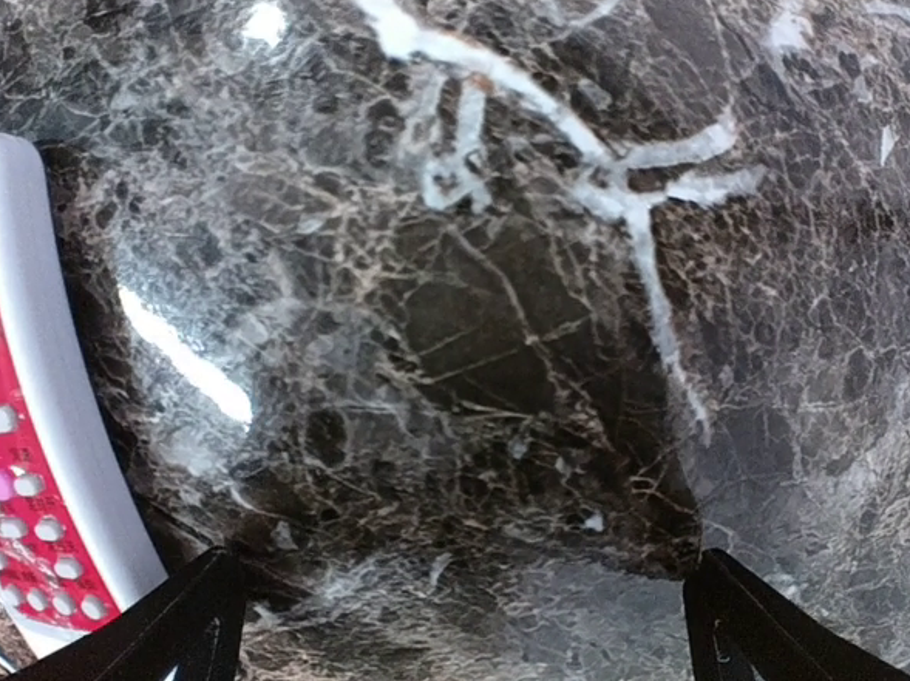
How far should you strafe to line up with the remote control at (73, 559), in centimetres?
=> left 8 cm
